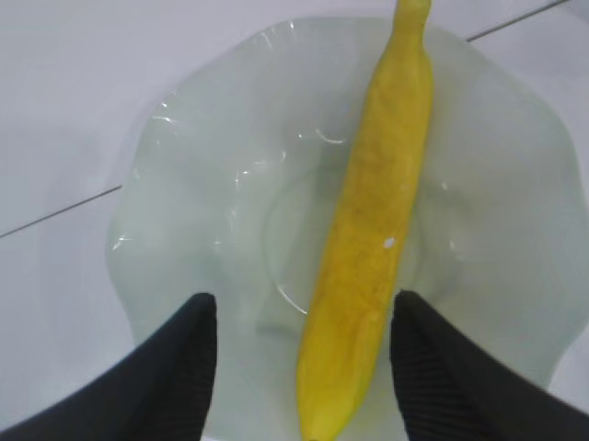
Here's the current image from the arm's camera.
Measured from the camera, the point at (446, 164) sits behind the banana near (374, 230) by 3.9 cm.
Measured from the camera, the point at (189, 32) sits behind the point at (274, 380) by 6.7 cm.
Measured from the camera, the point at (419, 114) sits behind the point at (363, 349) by 3.5 cm.
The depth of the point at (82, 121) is 28.8 cm.
